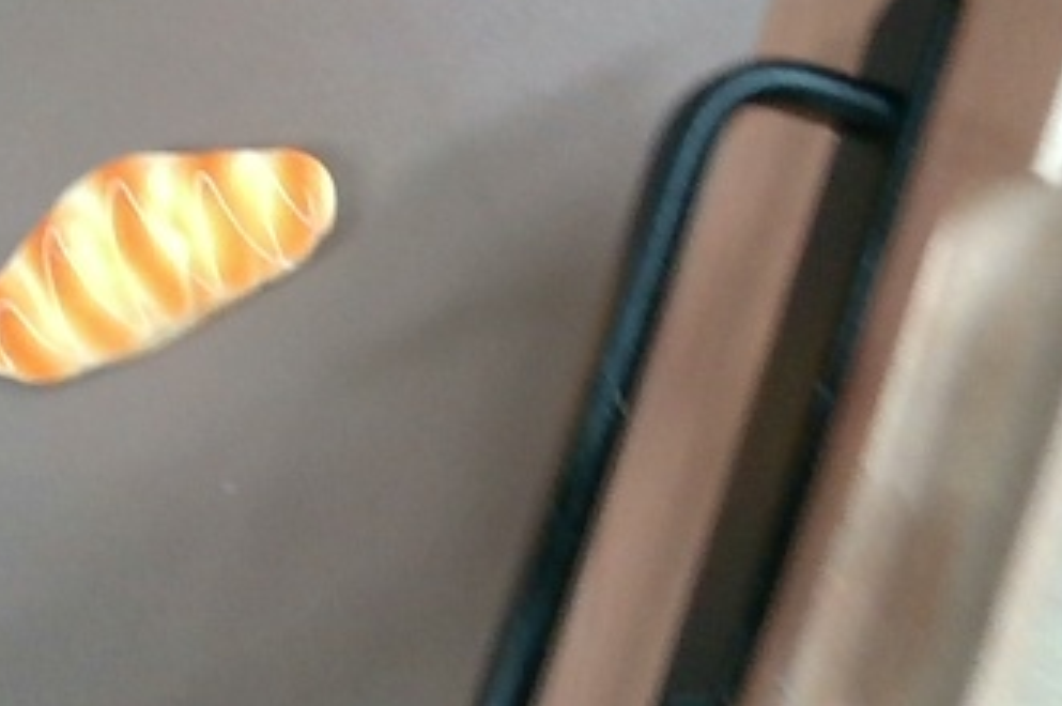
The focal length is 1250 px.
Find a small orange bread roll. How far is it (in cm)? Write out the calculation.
Pixel: (152, 258)
Edge pixels: (97, 170), (188, 329)
Apparent size = sqrt((188 - 97)^2 + (329 - 170)^2) = 183 px
Real size ≈ 6.1 cm
Distance from the camera = focal length * real size / apparent size = 1250 * 6.1 / 183 = 41.7 cm
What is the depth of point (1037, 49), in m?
0.153
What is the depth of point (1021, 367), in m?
0.152
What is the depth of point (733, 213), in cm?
24.4
